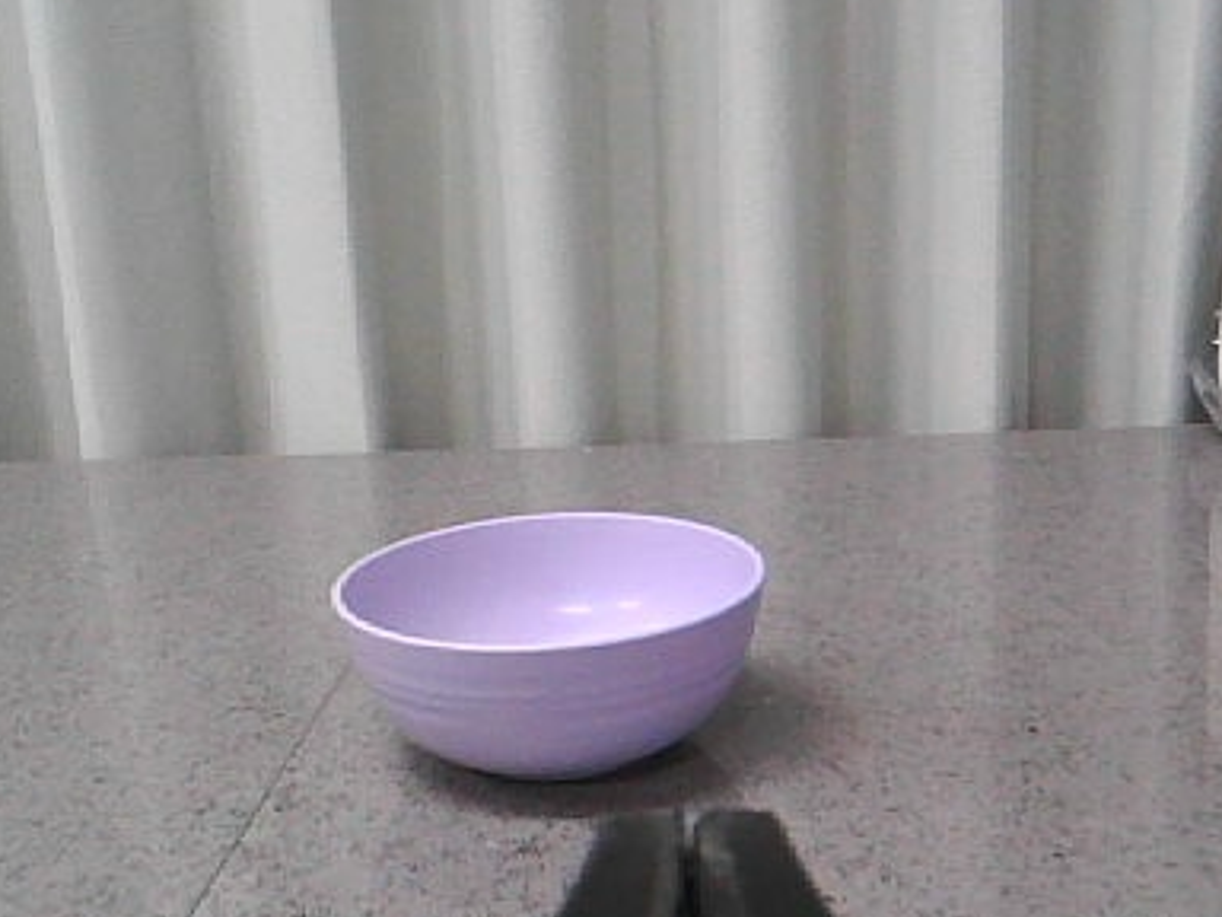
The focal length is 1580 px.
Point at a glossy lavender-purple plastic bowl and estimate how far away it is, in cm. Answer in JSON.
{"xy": [571, 686], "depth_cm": 42.6}
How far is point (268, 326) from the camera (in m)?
0.915
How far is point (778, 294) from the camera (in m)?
0.881
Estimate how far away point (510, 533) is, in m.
0.541
